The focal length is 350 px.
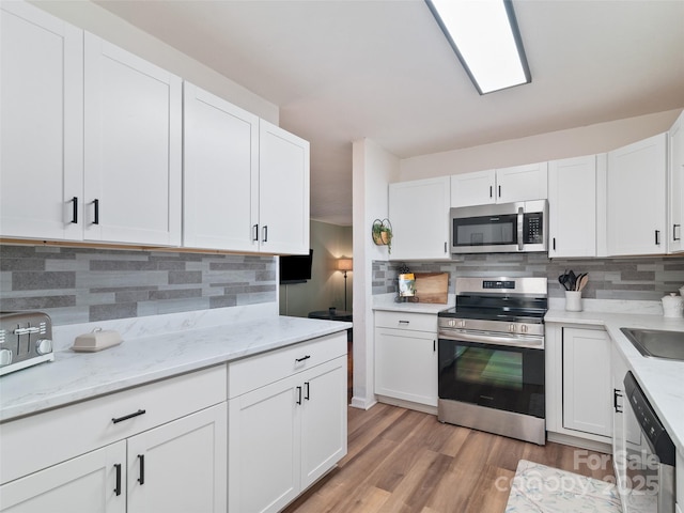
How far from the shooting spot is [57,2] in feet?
4.96

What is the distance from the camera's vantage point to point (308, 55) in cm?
199

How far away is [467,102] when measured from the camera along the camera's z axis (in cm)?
252

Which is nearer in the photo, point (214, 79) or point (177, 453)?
point (177, 453)

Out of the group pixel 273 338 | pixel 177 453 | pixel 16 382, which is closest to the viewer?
pixel 16 382

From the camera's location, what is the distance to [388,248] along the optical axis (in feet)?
11.6

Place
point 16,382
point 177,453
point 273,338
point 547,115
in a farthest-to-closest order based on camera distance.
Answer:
point 547,115 → point 273,338 → point 177,453 → point 16,382

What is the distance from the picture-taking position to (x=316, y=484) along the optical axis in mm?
2002

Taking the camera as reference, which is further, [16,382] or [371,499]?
[371,499]

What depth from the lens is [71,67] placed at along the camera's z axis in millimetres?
1274

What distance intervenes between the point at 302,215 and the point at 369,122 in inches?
44.6

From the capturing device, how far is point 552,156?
3.09 metres

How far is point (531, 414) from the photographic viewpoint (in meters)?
2.51

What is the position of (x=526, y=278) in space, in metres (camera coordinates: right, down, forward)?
(1.63, 0.19, 3.08)

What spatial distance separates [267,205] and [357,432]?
1859 mm

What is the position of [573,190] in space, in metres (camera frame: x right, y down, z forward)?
(1.79, -0.51, 2.69)

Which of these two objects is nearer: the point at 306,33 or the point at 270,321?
the point at 306,33

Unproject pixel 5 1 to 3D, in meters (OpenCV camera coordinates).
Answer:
(-1.09, -0.83, 1.13)

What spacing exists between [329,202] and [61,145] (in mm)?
5009

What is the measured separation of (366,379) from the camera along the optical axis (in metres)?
3.17

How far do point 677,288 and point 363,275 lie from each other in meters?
2.36

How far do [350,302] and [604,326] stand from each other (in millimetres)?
6550

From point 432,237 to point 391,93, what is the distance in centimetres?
141
